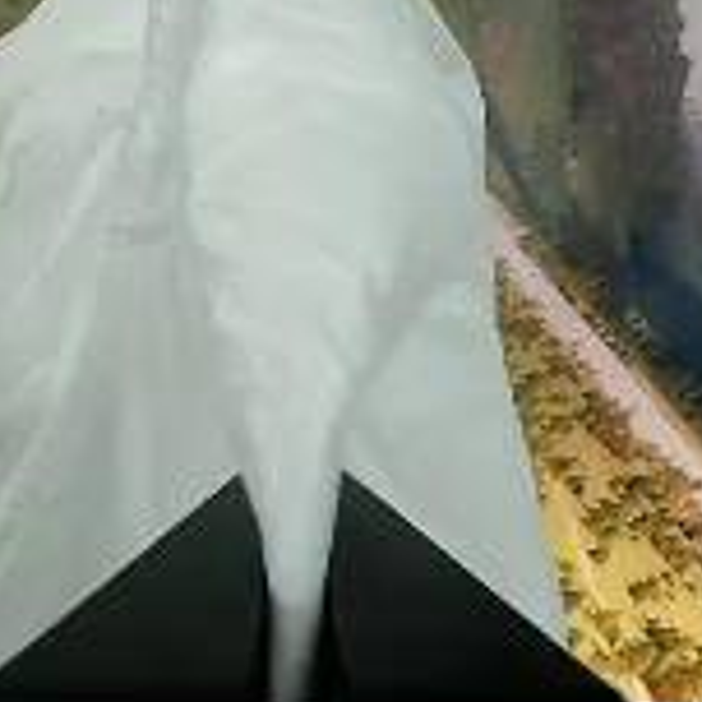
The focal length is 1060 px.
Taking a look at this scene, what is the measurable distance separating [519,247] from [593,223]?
0.050m

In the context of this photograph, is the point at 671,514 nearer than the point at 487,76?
Yes

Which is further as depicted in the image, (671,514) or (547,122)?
(547,122)

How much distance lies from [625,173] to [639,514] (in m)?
0.254

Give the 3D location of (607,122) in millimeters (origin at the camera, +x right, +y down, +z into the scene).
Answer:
(174, -156, 736)

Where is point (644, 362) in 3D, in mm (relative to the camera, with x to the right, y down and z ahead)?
(166, 7, 612)

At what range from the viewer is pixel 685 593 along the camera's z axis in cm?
51.8

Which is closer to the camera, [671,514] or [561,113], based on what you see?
[671,514]

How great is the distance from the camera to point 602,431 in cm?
58.6

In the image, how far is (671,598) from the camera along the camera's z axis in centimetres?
51.7

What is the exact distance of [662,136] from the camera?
69.9 centimetres

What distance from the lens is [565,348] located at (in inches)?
24.67

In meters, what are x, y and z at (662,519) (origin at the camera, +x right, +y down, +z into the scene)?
(0.158, 0.086, 0.547)

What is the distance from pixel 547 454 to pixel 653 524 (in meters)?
0.067

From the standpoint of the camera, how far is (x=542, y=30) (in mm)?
819

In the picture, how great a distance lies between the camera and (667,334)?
2.043 feet

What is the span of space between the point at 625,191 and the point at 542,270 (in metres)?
0.082

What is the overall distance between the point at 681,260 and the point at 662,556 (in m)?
0.198

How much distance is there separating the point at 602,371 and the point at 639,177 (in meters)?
0.157

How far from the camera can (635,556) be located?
1.755 feet

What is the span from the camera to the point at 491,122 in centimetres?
76.1
